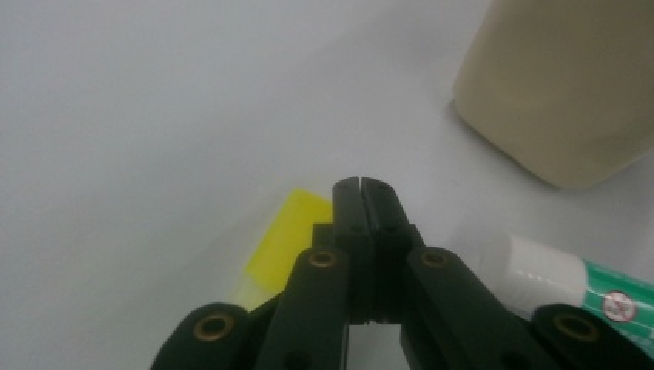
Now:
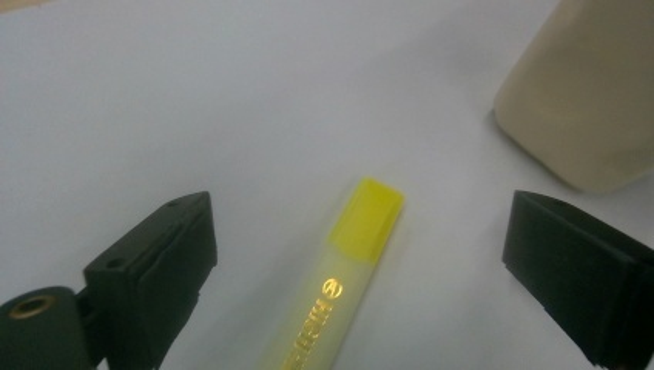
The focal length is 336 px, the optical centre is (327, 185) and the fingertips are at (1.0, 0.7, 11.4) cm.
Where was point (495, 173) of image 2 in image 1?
[457, 172]
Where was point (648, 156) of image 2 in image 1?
[632, 143]
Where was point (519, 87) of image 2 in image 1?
[475, 70]
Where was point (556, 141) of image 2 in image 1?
[523, 130]
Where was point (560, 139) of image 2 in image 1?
[528, 128]
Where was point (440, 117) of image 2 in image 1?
[393, 112]
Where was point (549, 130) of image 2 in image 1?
[515, 118]
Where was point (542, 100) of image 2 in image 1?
[503, 84]
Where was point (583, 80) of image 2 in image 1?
[547, 56]
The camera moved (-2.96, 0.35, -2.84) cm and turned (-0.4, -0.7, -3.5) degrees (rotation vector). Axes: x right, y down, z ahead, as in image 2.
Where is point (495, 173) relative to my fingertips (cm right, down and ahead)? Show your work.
Same point in image 1: (457, 172)
Lens distortion: small
Without the rotation = (457, 172) rotated by (0.4, 0.7, 3.5) degrees = (462, 178)
Parallax in x = 462 - 495 = -33 px
Pixels from centre = 462 - 327 = 135 px
Depth = (focal length * move right - pixels from centre * move ahead) / parallax = (336 * (-2.96) - 135 * (-2.84)) / (-33) = (-994.56 - (-383.4)) / (-33) = -611.16 / (-33) = 18.5 cm
Right of the camera ≈ 9.4 cm
Down from the camera ≈ -0.7 cm
Offset = (right, down, depth) - fingertips = (9.4, -0.7, 18.5) - (1.0, 0.7, 11.4) = (8.4, -1.4, 7.1) cm
Between the fingers? no
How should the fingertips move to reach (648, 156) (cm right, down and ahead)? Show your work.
Same point in image 1: (632, 143)
Lens distortion: small
Without the rotation = (632, 143) rotated by (0.4, 0.7, 3.5) degrees = (642, 159)
Parallax in x = 642 - 648 = -6 px, too small to triangulate
Depth by eye ≈ 14.7 cm
Right of the camera ≈ 14.2 cm
Down from the camera ≈ -1.3 cm
Offset = (right, down, depth) - fingertips = (14.2, -1.3, 14.7) - (1.0, 0.7, 11.4) = (13.2, -2.0, 3.3) cm
Between the fingers? no
